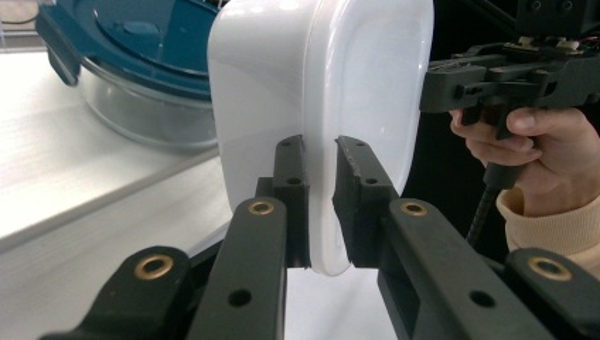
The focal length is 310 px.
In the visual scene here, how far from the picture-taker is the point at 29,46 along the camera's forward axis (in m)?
0.244

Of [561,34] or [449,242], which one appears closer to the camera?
[449,242]

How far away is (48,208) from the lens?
0.553ft

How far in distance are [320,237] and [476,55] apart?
0.613ft

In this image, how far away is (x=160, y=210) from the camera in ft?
1.322

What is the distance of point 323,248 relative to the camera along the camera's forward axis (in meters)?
0.138

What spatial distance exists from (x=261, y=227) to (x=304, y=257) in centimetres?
2.3

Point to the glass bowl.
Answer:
(143, 72)

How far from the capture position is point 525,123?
188 mm

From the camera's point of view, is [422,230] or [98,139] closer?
[422,230]

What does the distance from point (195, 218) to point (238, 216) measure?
374 millimetres

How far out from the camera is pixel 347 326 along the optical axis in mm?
423

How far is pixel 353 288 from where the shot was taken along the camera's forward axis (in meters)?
0.472

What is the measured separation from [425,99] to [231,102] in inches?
4.42

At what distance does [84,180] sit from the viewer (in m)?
0.188

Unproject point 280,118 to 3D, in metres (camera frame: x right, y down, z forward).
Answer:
(-0.008, -0.022, 0.132)

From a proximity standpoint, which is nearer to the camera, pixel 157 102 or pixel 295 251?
pixel 295 251

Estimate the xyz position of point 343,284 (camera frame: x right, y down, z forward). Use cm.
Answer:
(6.8, 17.6, 46.9)
